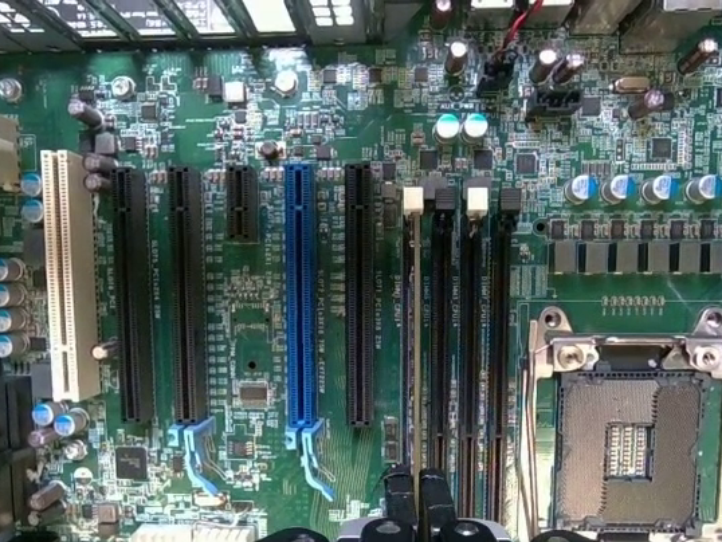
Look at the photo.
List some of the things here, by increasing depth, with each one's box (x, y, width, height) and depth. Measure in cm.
1. cylindrical capacitor: [676, 38, 42, 37], 16.3 cm
2. cylindrical capacitor: [529, 48, 31, 37], 16.7 cm
3. cylindrical capacitor: [552, 52, 33, 33], 16.7 cm
4. cylindrical capacitor: [444, 40, 24, 36], 16.9 cm
5. cylindrical capacitor: [684, 174, 35, 30], 17.2 cm
6. cylindrical capacitor: [640, 174, 36, 31], 17.2 cm
7. cylindrical capacitor: [564, 174, 33, 31], 17.4 cm
8. cylindrical capacitor: [433, 114, 27, 31], 17.4 cm
9. white PCI slot: [40, 150, 61, 251], 17.5 cm
10. black PCIe slot: [345, 164, 29, 263], 17.6 cm
11. cylindrical capacitor: [67, 98, 36, 31], 17.6 cm
12. black PCIe slot: [168, 166, 40, 257], 18.1 cm
13. black RAM slot: [225, 165, 34, 78], 18.1 cm
14. black PCIe slot: [111, 168, 43, 255], 18.7 cm

